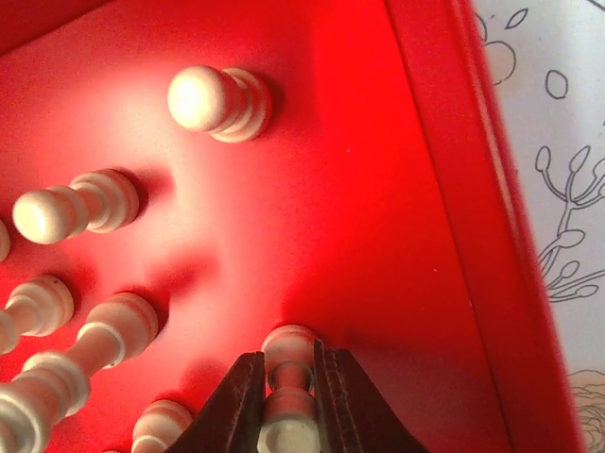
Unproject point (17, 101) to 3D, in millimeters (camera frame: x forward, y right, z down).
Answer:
(98, -71, -31)

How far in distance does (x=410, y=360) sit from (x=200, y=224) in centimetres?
6.2

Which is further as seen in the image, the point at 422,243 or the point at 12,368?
the point at 12,368

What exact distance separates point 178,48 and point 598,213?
4.01 inches

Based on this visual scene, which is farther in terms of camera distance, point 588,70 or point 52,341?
point 52,341

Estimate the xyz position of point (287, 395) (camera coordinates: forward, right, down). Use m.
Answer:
(0.080, -0.003, 0.034)

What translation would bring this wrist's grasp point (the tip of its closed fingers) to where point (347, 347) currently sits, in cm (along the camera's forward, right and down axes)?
(0.6, 1.3, -0.5)

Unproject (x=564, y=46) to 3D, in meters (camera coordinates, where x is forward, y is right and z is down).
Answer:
(0.086, 0.055, -0.038)

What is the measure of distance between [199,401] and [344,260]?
5.8cm

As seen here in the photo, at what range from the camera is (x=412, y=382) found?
10.1 cm

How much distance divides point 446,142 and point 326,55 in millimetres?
31

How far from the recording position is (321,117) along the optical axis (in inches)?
3.55

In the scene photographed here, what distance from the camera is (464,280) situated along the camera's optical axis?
0.09 metres

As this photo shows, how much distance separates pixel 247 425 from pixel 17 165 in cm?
8.9

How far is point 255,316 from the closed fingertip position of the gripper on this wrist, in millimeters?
18

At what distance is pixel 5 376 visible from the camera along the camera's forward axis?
0.390 feet

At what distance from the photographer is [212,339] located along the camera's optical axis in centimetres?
10.7

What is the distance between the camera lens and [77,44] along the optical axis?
9.3 cm

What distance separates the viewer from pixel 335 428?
6.5cm

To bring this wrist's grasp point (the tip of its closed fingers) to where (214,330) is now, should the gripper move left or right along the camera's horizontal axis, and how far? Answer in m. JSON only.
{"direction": "left", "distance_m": 0.022}

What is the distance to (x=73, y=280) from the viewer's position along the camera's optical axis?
0.353 ft

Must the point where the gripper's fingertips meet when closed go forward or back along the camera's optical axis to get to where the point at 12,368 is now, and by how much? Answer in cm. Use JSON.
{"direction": "forward", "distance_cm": 2.2}

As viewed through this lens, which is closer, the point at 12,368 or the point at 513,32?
the point at 513,32

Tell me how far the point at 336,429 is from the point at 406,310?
0.131ft

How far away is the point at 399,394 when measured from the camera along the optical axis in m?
0.10
